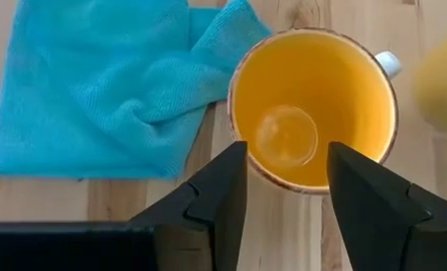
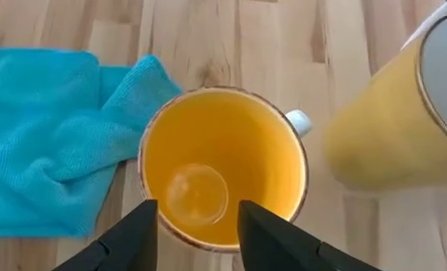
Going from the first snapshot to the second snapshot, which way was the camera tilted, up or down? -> Up
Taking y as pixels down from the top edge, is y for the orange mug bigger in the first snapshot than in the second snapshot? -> No
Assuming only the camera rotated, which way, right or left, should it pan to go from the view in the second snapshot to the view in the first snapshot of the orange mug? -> Left
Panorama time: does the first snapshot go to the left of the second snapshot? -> Yes
